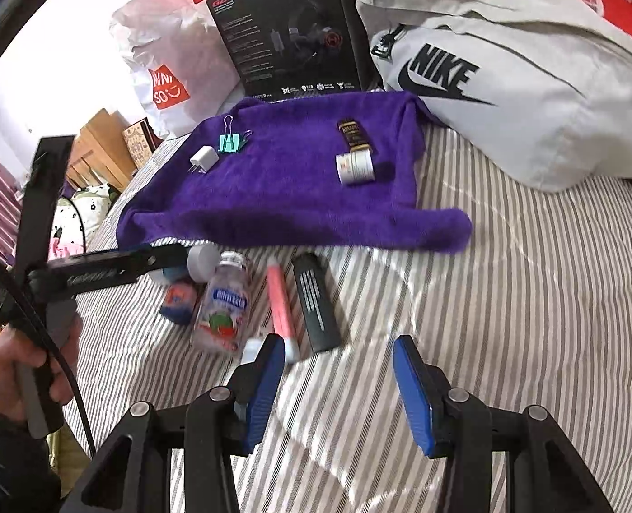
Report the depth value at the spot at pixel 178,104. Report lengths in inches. around 15.6 in
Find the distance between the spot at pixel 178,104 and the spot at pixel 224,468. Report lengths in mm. around 524 mm
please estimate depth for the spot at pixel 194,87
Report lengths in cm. around 37.7 cm
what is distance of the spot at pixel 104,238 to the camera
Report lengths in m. around 0.389 m
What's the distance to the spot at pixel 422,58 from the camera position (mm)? around 229 mm
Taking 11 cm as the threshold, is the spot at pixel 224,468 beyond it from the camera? no
